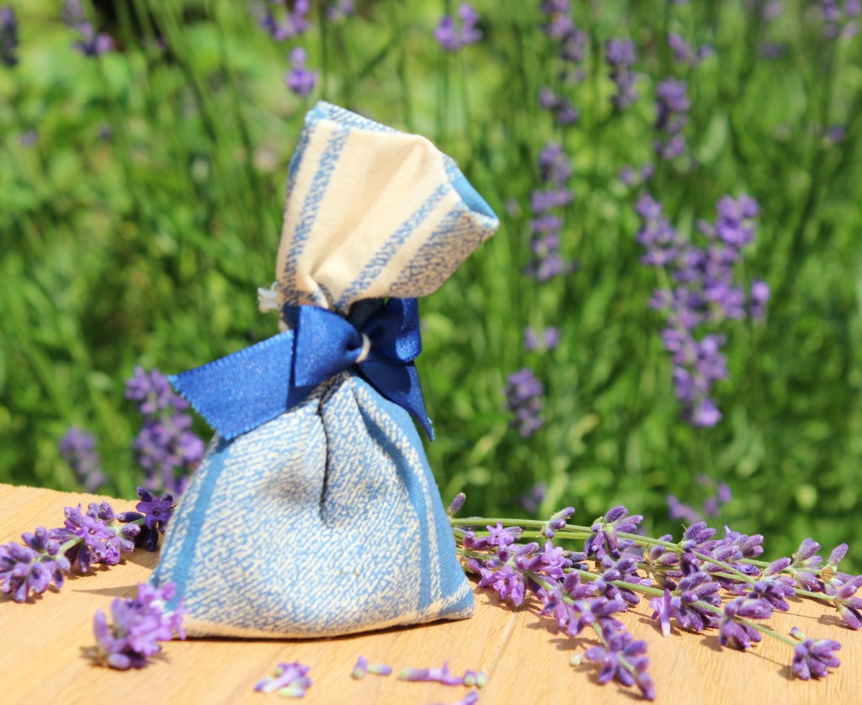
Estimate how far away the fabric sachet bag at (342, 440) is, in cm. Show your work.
Edge pixels: (335, 105), (301, 639)
Actual size ≈ 13.2 cm
Apparent size = sqrt((335 - 301)^2 + (639 - 105)^2) = 535 px
Focal length ≈ 1490 px
Depth = focal length * actual size / apparent size = 1490 * 13.2 / 535 = 36.8 cm
